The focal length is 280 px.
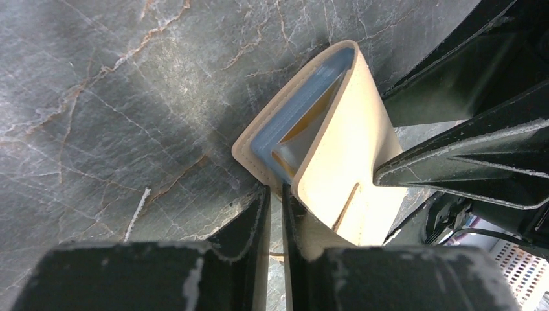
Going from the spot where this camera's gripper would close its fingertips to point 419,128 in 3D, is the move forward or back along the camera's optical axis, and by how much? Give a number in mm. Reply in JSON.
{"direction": "forward", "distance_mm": 81}

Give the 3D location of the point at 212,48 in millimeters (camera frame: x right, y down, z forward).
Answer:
(-26, -42, 107)

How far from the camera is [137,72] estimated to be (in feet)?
0.31

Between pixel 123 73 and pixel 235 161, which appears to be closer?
pixel 123 73

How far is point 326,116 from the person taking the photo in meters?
0.12

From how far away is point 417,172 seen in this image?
0.14 metres

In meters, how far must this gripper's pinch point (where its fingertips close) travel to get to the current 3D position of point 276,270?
0.07

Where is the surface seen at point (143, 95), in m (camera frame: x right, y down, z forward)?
(-0.048, -0.022, 0.099)

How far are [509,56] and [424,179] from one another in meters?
0.08

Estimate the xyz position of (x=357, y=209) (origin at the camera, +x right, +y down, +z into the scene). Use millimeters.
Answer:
(41, 28, 149)

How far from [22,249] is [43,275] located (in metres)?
0.09

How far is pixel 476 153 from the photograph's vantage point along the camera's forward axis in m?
0.13

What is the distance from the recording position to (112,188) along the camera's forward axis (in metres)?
0.10

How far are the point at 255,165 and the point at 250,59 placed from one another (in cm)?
4.9

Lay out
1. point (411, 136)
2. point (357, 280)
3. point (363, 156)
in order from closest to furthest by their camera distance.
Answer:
point (357, 280), point (363, 156), point (411, 136)

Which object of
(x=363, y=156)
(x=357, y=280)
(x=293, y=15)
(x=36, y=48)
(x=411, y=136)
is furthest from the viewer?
(x=411, y=136)

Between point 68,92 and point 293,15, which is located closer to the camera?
point 68,92

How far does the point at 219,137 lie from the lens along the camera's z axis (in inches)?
4.87

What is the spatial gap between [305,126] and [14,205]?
10.9cm

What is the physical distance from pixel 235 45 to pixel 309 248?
0.274ft

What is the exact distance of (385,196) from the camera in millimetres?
171

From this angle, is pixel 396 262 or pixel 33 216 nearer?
pixel 396 262

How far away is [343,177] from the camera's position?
134 millimetres

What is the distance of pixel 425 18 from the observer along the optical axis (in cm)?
17.9

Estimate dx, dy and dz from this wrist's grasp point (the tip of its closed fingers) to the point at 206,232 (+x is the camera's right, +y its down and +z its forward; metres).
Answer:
(-0.034, 0.019, -0.010)

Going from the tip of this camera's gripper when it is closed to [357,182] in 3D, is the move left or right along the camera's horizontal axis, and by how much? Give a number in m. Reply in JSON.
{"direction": "right", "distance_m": 0.042}
